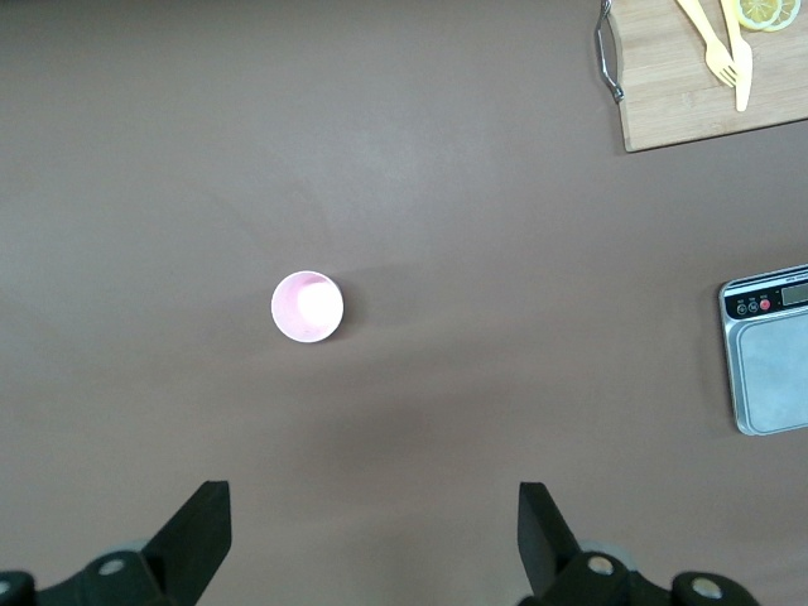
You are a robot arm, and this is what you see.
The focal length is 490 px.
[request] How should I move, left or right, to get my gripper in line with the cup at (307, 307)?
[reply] left
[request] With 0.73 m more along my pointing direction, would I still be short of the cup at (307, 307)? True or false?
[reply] false
